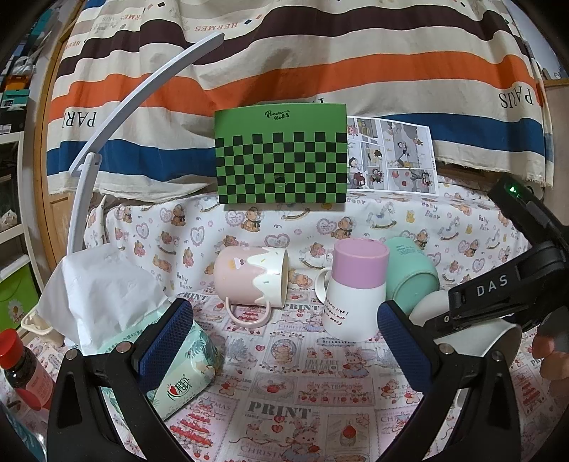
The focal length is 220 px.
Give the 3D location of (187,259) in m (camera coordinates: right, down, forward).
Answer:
(-0.159, 0.037, 0.338)

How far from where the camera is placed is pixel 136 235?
1.158ft

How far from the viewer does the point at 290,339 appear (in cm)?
23.4

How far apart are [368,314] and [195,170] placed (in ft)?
1.110

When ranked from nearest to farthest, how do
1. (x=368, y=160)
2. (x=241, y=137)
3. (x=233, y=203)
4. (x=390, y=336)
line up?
1. (x=390, y=336)
2. (x=241, y=137)
3. (x=233, y=203)
4. (x=368, y=160)

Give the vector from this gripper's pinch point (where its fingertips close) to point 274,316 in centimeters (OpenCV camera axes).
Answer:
(-1.1, 7.0, 14.6)

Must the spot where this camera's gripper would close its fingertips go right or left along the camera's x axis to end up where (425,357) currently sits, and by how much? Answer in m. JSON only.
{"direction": "right", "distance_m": 0.051}

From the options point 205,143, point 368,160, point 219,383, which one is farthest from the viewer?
point 368,160

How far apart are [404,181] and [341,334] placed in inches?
12.07

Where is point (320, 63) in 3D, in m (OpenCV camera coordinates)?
(0.072, -0.333, 0.317)

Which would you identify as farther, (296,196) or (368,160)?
(368,160)

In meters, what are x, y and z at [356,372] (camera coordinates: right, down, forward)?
(0.073, 0.135, 0.179)

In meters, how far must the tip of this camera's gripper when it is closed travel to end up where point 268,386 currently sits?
0.113

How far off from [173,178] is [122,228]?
149mm

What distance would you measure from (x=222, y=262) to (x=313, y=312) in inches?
5.47

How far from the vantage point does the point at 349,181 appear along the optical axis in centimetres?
37.1

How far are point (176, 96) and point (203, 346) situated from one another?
367 millimetres

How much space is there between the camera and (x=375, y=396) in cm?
14.8

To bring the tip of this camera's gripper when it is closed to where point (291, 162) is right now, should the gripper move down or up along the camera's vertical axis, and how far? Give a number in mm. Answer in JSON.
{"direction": "up", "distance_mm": 128}

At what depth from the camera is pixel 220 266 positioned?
0.271m

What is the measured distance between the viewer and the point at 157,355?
67mm

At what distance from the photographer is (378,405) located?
13.7 cm

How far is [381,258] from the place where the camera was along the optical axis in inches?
7.88

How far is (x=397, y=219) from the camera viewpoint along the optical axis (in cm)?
28.8

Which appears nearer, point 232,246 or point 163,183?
point 232,246

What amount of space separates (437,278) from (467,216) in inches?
5.77
